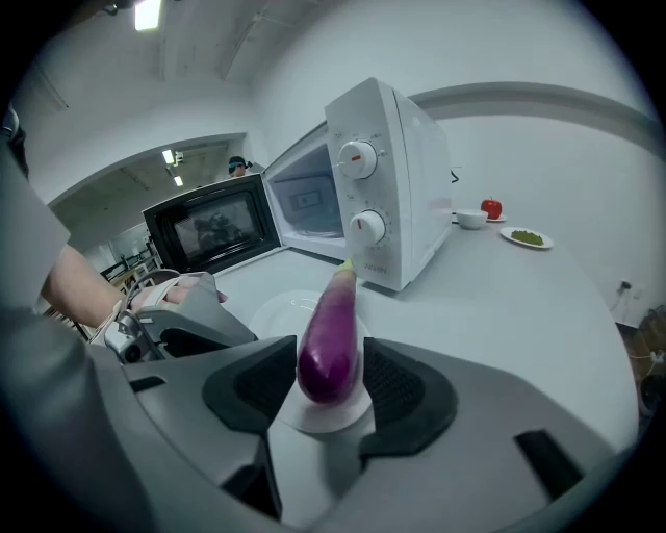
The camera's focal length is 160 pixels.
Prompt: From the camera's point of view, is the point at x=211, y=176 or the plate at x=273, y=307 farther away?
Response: the point at x=211, y=176

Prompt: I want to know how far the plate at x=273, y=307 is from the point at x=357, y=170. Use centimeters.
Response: 22.6 cm

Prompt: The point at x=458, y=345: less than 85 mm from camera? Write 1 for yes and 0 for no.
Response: 0

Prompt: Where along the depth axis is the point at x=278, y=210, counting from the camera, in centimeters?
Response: 46.7 cm

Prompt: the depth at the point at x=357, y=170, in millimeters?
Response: 144 mm

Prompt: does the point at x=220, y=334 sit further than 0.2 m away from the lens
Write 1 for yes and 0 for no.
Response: 0

